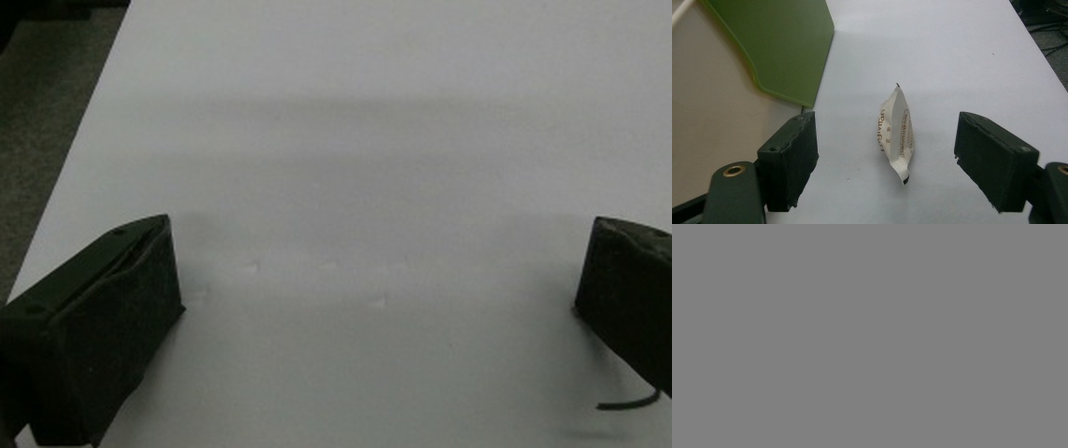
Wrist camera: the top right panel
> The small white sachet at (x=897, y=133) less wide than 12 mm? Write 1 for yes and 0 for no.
0
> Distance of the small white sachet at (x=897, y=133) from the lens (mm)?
approximately 136 mm
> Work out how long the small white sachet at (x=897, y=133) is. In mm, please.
approximately 54 mm
